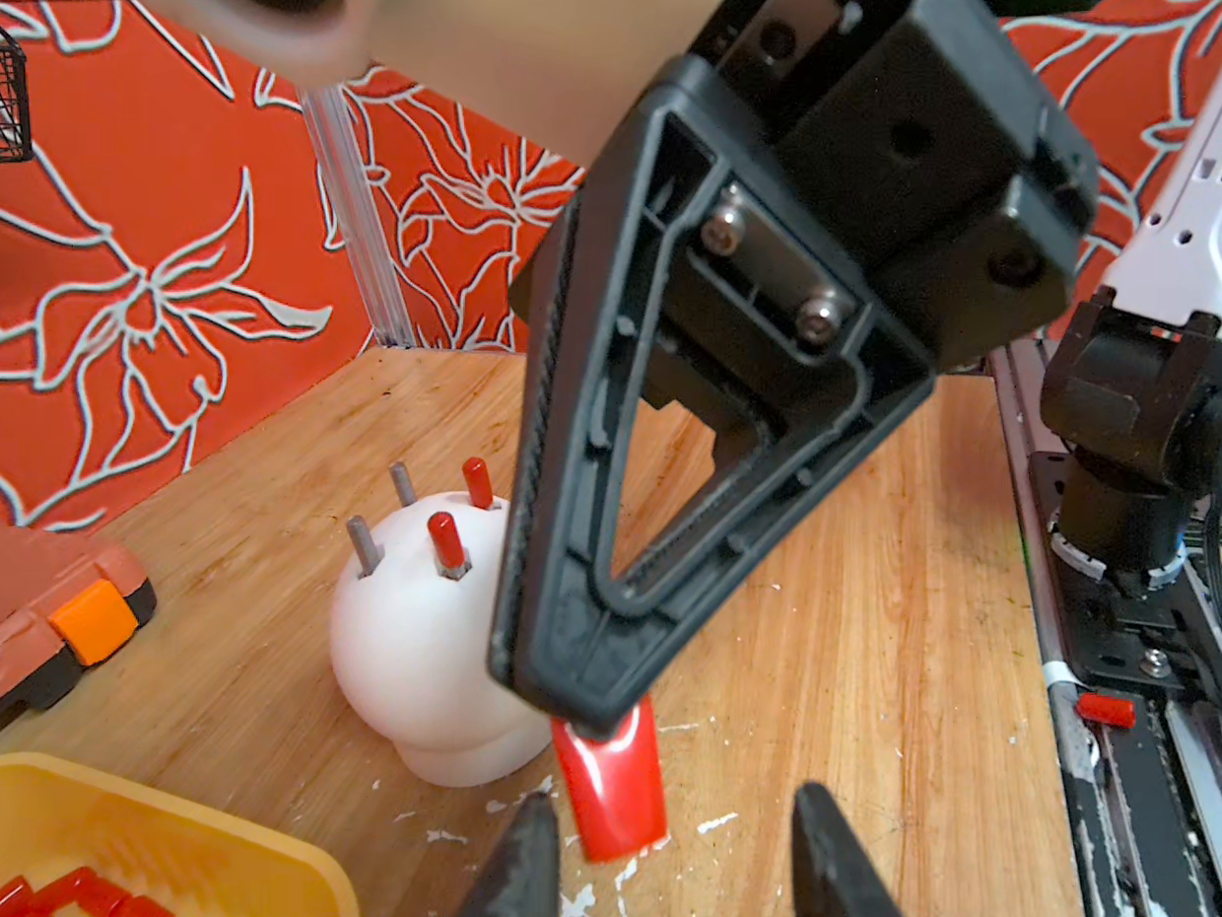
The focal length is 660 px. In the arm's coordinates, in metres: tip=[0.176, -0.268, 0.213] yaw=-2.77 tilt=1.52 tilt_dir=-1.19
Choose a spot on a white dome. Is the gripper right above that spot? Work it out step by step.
White dome: pixel (425, 649)
Where the gripper would land: (665, 818)
Gap right in the image: about -0.114 m
Gap up in the image: about 0.143 m
Image right, in the arm's axes = (cos(yaw), sin(yaw)) = (cos(-2.77), sin(-2.77)) = (-0.932, -0.363)
Image up, in the arm's axes = (-sin(yaw), cos(yaw)) = (0.363, -0.932)
Move = gap right * image right + gap up * image up = -0.114 * (-0.932, -0.363) + 0.143 * (0.363, -0.932) = (0.158, -0.092) m
New position = tip + move = (0.176, -0.268) + (0.158, -0.092) = (0.334, -0.360) m
Length of the move = sqrt(0.158^2 + (-0.092)^2) = 0.183 m
Lined up (within 0.02 m)? 0.183 >= 0.02, so no
